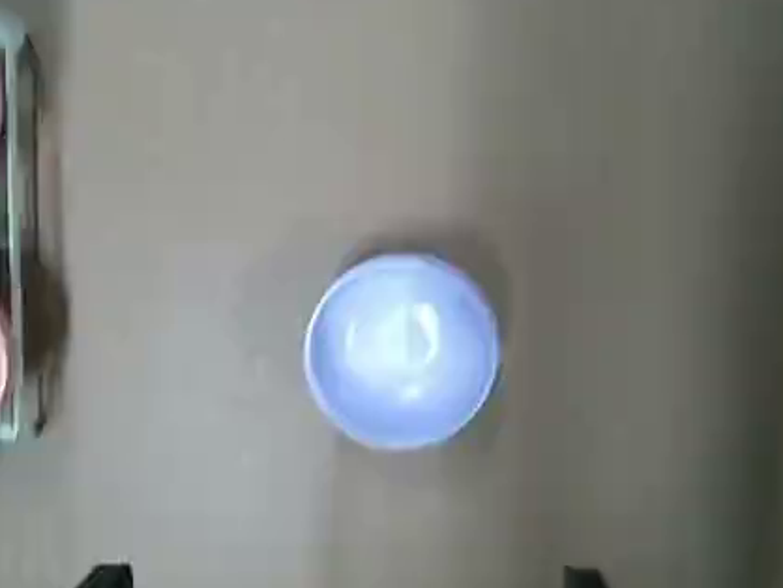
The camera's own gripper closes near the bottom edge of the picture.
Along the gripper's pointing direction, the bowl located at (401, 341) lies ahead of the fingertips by 15.5 inches.
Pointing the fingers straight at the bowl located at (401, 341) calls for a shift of 0.4 inches right and 0.1 inches up.
